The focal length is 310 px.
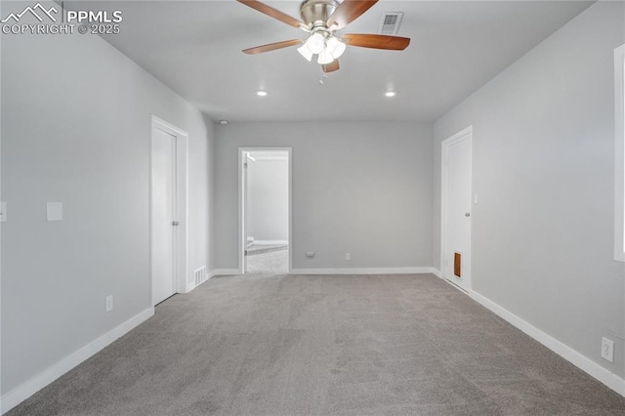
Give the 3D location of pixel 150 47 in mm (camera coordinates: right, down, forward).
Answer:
(-1396, -1388, 2676)

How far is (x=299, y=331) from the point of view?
2879 millimetres

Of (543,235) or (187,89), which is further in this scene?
(187,89)

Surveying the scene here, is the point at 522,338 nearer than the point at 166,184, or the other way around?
the point at 522,338

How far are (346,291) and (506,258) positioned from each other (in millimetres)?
1931

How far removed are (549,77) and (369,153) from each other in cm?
282

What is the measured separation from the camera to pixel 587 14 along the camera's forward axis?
2168mm

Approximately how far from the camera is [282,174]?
8773 mm

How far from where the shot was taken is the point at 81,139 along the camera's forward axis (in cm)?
232

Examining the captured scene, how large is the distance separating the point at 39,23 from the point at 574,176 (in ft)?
12.6

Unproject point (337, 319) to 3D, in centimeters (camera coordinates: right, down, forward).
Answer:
(25, 114, 317)

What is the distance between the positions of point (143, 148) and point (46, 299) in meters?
1.63

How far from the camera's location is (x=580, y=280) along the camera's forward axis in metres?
2.24

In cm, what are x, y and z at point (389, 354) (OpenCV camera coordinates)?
(60, 115, 243)

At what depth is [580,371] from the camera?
7.14 feet

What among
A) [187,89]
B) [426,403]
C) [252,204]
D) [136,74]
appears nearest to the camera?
[426,403]

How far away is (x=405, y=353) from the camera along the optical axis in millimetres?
2445

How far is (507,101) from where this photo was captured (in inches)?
123

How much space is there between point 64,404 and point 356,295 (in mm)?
2974

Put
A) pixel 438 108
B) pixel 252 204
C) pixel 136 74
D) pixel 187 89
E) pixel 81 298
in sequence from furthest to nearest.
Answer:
pixel 252 204 > pixel 438 108 > pixel 187 89 > pixel 136 74 > pixel 81 298

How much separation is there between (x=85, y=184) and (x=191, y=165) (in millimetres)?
1983

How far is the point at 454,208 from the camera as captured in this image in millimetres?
4488

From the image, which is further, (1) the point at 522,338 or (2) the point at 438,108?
(2) the point at 438,108
